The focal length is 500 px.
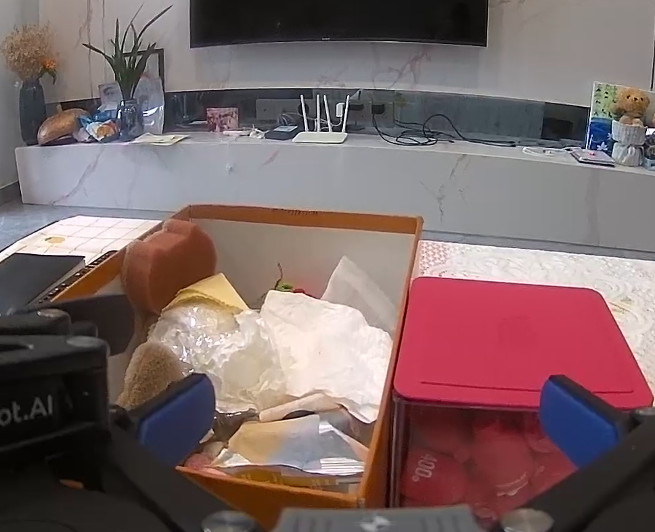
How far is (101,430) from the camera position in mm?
86

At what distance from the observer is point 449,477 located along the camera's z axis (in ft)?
0.72

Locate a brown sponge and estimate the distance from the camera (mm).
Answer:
[170,265], 359 mm

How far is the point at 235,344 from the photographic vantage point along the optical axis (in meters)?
0.31

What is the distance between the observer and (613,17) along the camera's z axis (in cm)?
153.7

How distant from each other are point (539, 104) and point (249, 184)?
3.871 ft

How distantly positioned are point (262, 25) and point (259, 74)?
23.2cm

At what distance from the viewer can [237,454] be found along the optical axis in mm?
252

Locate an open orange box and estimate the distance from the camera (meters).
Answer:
(306,221), 0.431 meters

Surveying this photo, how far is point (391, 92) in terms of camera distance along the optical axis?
6.257 feet

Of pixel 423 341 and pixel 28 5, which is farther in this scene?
pixel 28 5

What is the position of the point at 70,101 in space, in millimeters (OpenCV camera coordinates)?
(-1346, -830, 2268)

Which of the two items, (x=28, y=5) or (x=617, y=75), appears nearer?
(x=617, y=75)

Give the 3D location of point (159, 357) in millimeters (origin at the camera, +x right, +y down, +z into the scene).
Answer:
(-93, 50, 266)

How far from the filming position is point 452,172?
5.688 feet

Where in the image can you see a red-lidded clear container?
(515, 343)

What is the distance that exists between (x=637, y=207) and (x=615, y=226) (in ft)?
0.37

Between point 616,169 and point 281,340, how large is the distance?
1635mm

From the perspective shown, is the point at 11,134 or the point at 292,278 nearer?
the point at 292,278

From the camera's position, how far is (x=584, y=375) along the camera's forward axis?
0.689 feet
